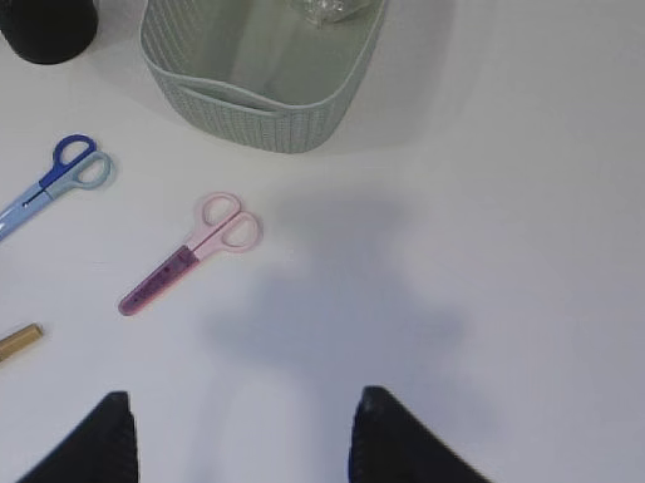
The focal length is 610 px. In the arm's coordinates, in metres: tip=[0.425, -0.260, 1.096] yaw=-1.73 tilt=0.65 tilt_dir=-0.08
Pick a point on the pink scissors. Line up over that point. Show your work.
Pink scissors: pixel (195, 251)
Where the gripper would land: (258, 414)
Gap right in the image ≈ -0.046 m
Gap up in the image ≈ 0.120 m
Image right, in the arm's axes = (cos(yaw), sin(yaw)) = (cos(-1.73), sin(-1.73)) = (-0.159, -0.987)
Image up, in the arm's axes = (-sin(yaw), cos(yaw)) = (0.987, -0.159)
Move = gap right × image right + gap up × image up = -0.046 × (-0.159, -0.987) + 0.120 × (0.987, -0.159) = (0.126, 0.026) m
New position = tip + move = (0.425, -0.260) + (0.126, 0.026) = (0.551, -0.234) m
Length of the move = √(0.126² + 0.026²) = 0.129 m
Already lined up (within 0.02 m)? 0.129 ≥ 0.02, so no
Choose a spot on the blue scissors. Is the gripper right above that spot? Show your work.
Blue scissors: pixel (42, 192)
Where the gripper would land: (258, 414)
Gap right in the image ≈ -0.166 m
Gap up in the image ≈ 0.172 m
Image right, in the arm's axes = (cos(yaw), sin(yaw)) = (cos(-1.73), sin(-1.73)) = (-0.159, -0.987)
Image up, in the arm's axes = (-sin(yaw), cos(yaw)) = (0.987, -0.159)
Move = gap right × image right + gap up × image up = -0.166 × (-0.159, -0.987) + 0.172 × (0.987, -0.159) = (0.196, 0.136) m
New position = tip + move = (0.425, -0.260) + (0.196, 0.136) = (0.621, -0.124) m
Length of the move = √(0.196² + 0.136²) = 0.239 m
Lined up (within 0.02 m)? 0.239 ≥ 0.02, so no
